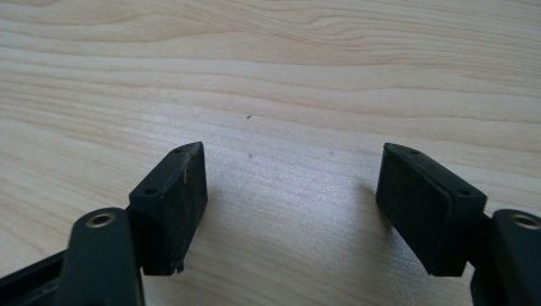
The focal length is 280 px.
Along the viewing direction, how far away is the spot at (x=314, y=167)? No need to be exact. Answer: Close to 111 mm.
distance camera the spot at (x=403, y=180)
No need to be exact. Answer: It's 77 mm away.
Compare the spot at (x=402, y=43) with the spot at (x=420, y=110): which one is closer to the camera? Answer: I'd say the spot at (x=420, y=110).
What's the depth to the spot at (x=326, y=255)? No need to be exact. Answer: Close to 95 mm.
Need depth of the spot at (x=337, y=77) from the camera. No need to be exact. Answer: Somewhere near 135 mm.
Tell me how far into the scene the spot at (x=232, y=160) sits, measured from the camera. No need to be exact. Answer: That's 113 mm.
